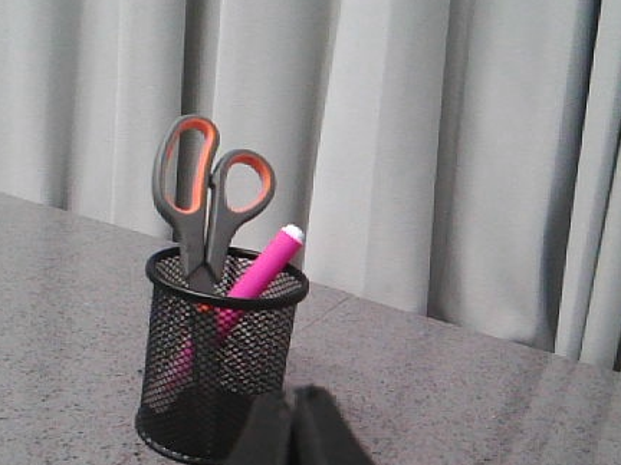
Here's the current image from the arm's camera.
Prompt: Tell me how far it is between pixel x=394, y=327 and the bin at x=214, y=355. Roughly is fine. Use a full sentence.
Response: In the real scene, pixel x=394, y=327 and the bin at x=214, y=355 are separated by 28 cm, point to point.

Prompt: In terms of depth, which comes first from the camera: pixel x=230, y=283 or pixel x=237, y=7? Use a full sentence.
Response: When pixel x=230, y=283 and pixel x=237, y=7 are compared by distance to the camera, the closer is pixel x=230, y=283.

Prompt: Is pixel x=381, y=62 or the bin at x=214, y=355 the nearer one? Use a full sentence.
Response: Of the two, pixel x=381, y=62 and the bin at x=214, y=355, the one nearest the camera is the bin at x=214, y=355.

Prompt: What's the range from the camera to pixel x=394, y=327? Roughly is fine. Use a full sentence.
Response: The camera is separated from pixel x=394, y=327 by 61 cm.

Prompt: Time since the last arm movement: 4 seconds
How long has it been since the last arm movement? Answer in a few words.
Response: 4 seconds

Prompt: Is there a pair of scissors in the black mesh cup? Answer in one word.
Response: Yes

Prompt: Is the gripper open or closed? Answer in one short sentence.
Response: The gripper looks closed.

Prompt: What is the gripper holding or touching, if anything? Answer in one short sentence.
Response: The gripper does not appear to be holding anything.

